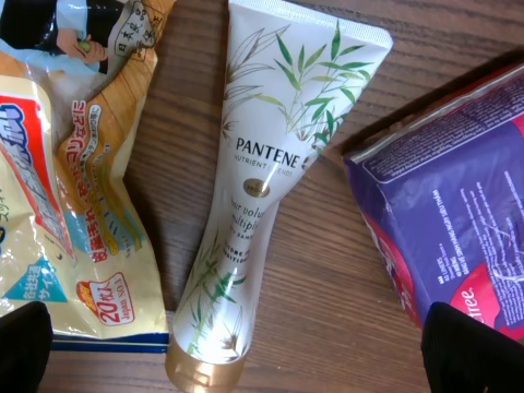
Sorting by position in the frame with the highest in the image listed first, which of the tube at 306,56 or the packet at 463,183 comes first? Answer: The tube
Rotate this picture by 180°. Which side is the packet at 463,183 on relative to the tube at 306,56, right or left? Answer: Left
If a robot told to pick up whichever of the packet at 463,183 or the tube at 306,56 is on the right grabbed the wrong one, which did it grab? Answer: The tube
